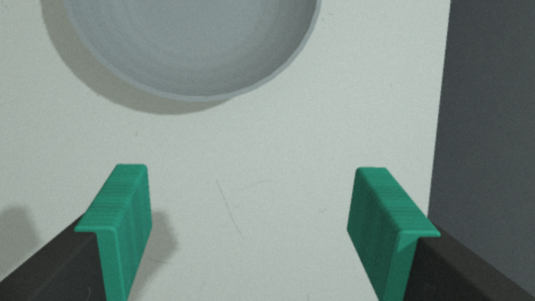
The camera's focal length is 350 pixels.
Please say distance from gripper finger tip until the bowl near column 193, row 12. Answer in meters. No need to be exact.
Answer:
0.15 metres.
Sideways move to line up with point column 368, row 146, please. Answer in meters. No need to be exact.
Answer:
0.08 metres right.
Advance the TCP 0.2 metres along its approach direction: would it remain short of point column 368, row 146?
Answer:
No.
